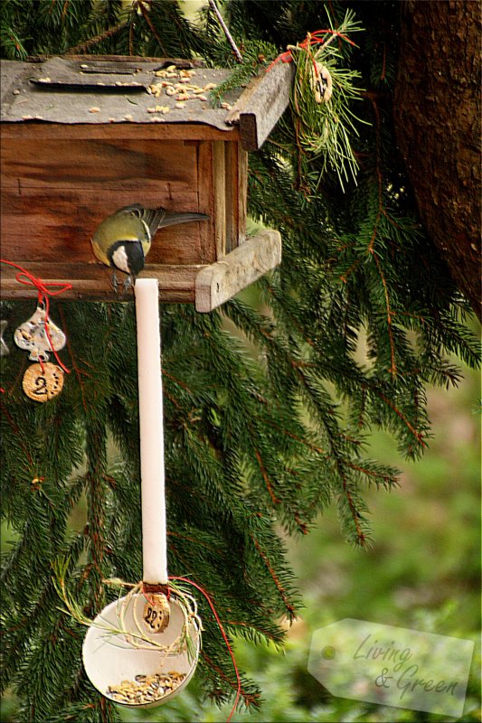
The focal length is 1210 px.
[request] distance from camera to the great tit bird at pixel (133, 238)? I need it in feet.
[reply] 3.8 feet
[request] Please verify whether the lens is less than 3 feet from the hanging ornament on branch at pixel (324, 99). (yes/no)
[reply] No
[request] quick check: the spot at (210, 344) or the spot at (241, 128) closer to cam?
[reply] The spot at (241, 128)
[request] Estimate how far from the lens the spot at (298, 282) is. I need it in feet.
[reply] 5.3 feet
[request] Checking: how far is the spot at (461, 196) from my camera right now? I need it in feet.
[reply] 4.7 feet
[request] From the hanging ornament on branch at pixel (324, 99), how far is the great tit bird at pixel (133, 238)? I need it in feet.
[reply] 0.8 feet
